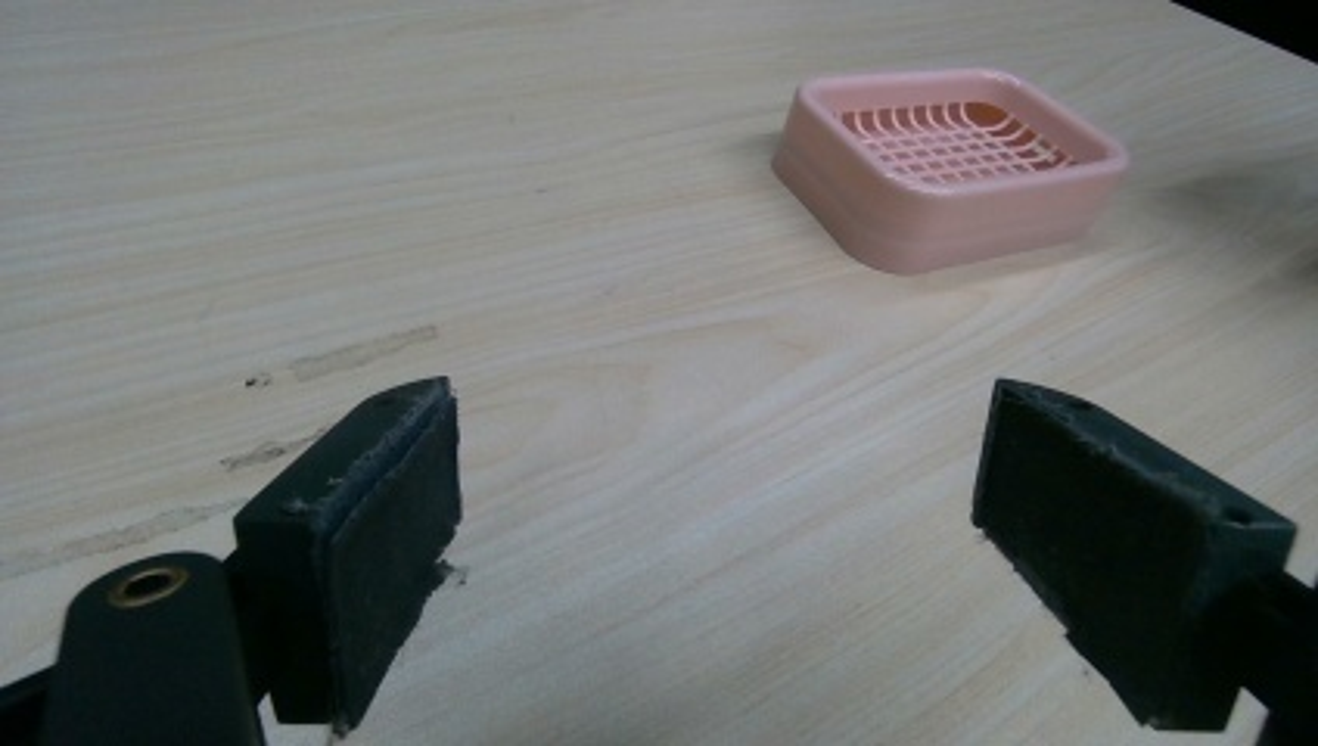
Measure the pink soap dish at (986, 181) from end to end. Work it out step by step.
True size ≈ 13.2 cm
Edge pixels: (782, 179), (1126, 161)
Size in the image = sqrt((1126 - 782)^2 + (179 - 161)^2) = 344 px
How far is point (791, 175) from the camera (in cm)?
27.2
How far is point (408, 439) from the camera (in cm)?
7.9
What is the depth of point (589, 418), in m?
0.19
